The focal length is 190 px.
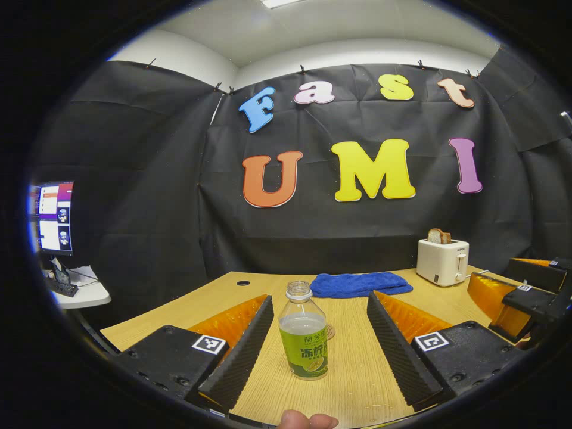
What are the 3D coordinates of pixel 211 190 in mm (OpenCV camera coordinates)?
(-389, -140, 925)

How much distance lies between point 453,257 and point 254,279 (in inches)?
28.46

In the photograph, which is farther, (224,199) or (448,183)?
(224,199)

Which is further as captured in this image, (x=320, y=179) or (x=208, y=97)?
(x=208, y=97)

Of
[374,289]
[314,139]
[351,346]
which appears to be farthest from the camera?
[314,139]

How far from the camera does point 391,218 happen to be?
26.06 inches

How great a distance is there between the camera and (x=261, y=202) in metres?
0.852

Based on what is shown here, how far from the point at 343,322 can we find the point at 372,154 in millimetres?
714

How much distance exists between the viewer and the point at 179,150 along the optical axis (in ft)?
2.822

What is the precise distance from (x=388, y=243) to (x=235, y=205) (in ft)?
2.313

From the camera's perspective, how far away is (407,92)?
2.132ft

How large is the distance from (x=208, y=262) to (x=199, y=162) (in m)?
0.607

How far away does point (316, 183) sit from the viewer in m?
0.780

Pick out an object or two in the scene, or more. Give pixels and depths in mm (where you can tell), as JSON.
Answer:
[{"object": "bottle", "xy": [304, 331], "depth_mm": 162}, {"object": "coaster", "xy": [329, 331]}]

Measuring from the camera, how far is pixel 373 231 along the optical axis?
677 millimetres

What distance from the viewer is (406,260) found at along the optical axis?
64.5cm

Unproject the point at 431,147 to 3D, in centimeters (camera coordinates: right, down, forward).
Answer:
(62.8, -35.4, 61.7)

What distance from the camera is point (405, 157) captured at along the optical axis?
0.658 metres
